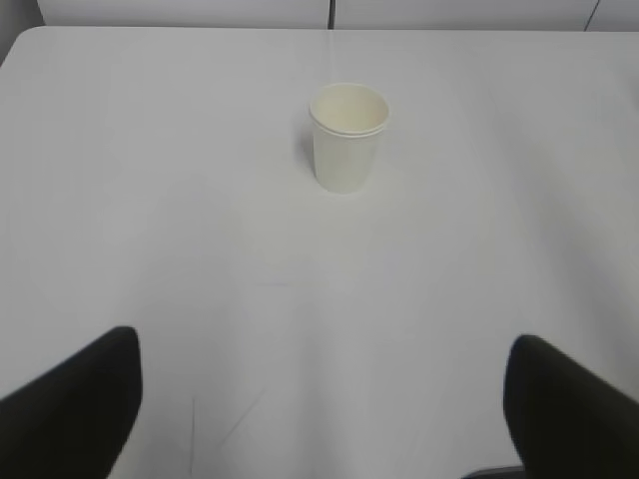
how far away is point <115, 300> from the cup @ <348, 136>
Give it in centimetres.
22.4 cm

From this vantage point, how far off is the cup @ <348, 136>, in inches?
15.8 in

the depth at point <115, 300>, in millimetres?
379 mm

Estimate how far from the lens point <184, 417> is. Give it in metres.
0.326 m

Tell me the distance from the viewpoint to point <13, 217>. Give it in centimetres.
42.7 cm

